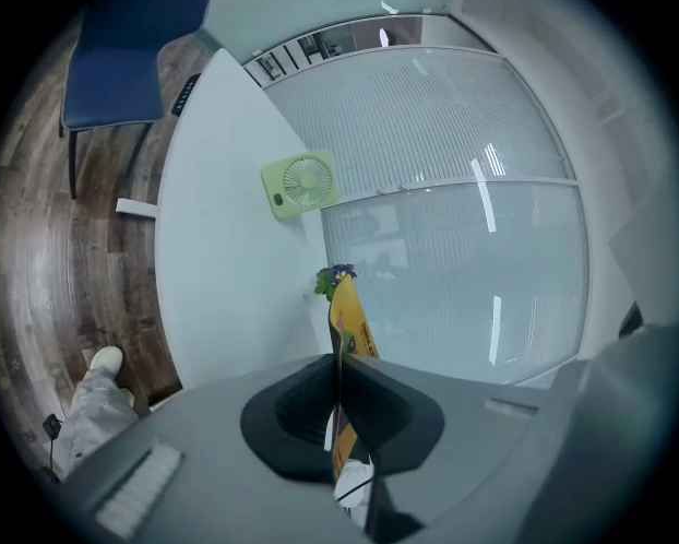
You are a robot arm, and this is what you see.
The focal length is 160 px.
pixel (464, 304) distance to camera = 24.1 in
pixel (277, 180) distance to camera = 13.3 in
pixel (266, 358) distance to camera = 11.2 in
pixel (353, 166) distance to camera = 26.4 in
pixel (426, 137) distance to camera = 22.8 in
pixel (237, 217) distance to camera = 10.3 in
